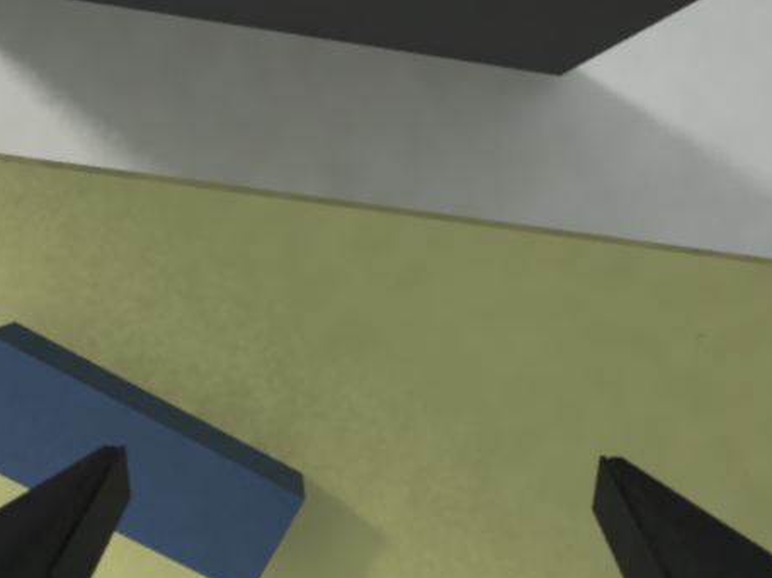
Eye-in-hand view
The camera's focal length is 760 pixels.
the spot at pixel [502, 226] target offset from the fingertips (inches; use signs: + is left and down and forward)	(-1, -1, 3)
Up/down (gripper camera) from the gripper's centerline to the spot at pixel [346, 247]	up
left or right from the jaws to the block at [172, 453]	left
